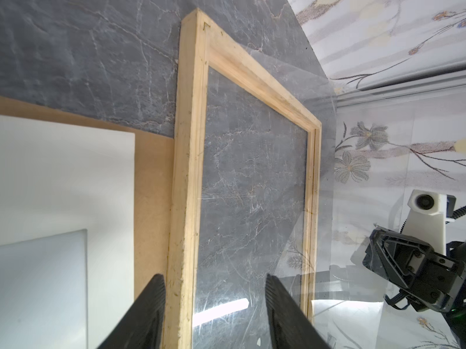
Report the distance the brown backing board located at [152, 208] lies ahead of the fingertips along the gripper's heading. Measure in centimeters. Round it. 5
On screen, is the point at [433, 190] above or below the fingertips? Above.
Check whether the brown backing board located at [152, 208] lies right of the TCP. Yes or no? No.
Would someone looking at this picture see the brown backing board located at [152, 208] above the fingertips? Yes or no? Yes.
